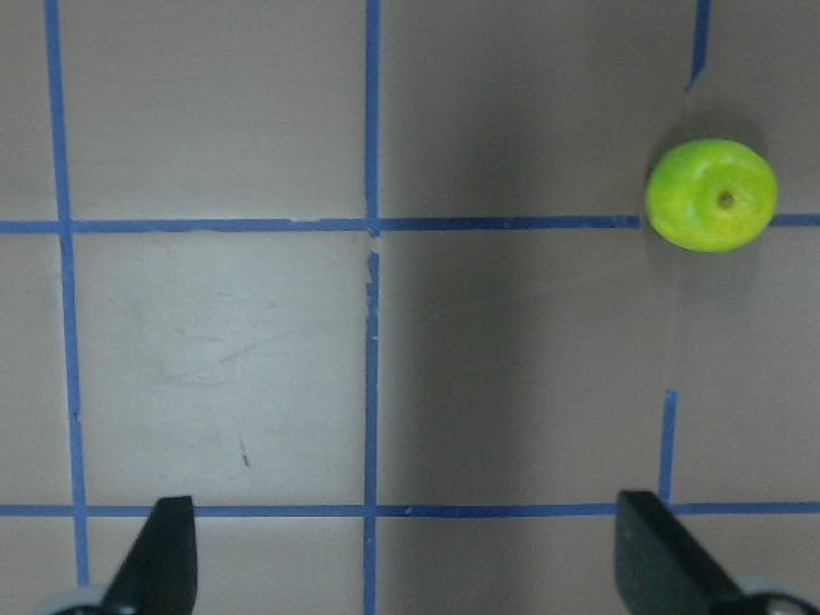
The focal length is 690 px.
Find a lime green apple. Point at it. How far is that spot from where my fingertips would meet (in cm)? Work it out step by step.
Where the fingertips would meet: pixel (401, 508), depth ≈ 16.0 cm
Lime green apple: pixel (712, 189), depth ≈ 46.4 cm
Ahead = object depth - fingertip depth = 46.4 - 16.0 = 30.4 cm
Right of the fingertips ≈ 23.3 cm
Down from the fingertips ≈ -10.5 cm
Straight-line distance = √(ahead² + right² + down²) = √(30.4² + 23.3² + (-10.5)²) = 39.7 cm
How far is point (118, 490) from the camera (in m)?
0.566
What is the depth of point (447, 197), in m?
0.528
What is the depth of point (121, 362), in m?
0.550
